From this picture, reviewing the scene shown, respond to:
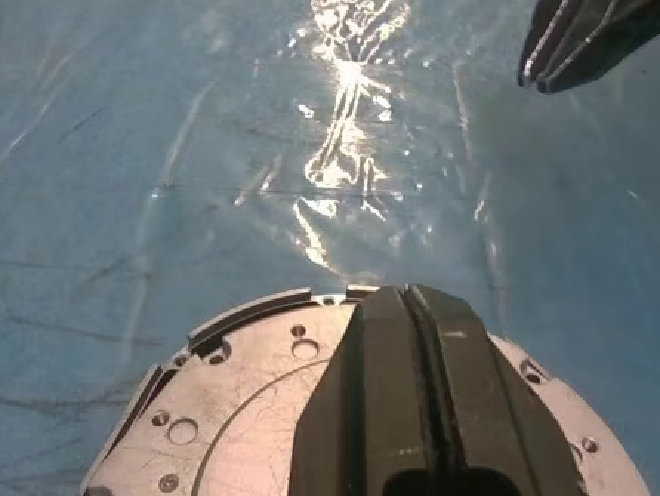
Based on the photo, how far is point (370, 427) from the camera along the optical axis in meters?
0.062

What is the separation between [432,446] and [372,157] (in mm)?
159

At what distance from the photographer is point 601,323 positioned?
16.3 centimetres

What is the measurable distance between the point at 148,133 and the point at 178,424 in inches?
5.28

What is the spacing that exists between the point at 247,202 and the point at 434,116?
8.5 centimetres

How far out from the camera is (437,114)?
230 mm

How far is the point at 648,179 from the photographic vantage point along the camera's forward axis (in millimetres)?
208

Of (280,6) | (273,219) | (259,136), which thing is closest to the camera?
(273,219)

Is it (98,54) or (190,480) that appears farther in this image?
(98,54)

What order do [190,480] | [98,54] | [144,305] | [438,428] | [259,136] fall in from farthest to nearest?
[98,54], [259,136], [144,305], [190,480], [438,428]

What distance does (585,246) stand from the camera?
0.184 metres

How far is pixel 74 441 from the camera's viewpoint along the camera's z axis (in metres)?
0.135

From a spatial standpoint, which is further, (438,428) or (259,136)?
(259,136)

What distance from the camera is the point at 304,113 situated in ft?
0.746

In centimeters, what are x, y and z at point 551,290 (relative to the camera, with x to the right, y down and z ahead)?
(6.6, 1.3, 17.1)

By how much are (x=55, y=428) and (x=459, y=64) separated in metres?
0.209

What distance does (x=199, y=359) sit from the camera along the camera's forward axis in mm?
119

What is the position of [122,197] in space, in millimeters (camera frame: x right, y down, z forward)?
(-67, -16, 191)

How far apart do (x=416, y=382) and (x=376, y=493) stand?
1.6 centimetres

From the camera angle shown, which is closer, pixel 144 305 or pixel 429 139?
pixel 144 305

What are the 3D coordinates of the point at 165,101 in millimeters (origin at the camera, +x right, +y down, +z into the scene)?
(-62, -56, 226)

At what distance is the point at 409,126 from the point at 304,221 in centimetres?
6.5

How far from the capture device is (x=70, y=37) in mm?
251
